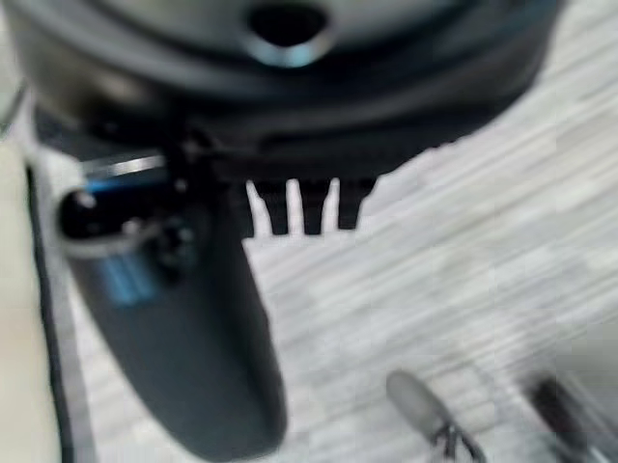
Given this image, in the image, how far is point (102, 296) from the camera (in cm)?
5.8

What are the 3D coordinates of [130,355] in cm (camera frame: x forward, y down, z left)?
(6.6, 2.6, 4.0)

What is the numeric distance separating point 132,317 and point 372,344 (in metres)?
0.651

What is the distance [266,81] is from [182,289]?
0.152ft

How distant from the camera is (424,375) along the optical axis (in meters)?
0.602

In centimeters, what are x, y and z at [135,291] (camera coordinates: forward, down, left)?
(6.0, 1.0, 3.5)

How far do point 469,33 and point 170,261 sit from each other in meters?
0.075

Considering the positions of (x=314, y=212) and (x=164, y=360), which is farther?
(x=314, y=212)

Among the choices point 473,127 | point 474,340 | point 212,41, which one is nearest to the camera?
point 212,41

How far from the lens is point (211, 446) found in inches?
3.63

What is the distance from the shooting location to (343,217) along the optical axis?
5.93 inches

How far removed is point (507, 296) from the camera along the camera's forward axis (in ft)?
1.958

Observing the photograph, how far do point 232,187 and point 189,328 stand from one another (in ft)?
0.127

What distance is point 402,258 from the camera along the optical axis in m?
0.674

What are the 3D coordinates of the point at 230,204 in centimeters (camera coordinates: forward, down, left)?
(7.7, -1.0, 2.1)

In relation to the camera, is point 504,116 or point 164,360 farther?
point 504,116

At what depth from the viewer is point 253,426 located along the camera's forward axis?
96 millimetres

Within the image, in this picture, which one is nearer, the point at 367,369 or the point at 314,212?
the point at 314,212

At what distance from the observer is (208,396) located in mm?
79

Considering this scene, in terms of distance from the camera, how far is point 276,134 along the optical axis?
0.207 ft

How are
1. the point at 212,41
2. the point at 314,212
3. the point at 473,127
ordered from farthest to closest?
the point at 314,212 > the point at 473,127 > the point at 212,41

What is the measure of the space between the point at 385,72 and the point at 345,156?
2.3 centimetres
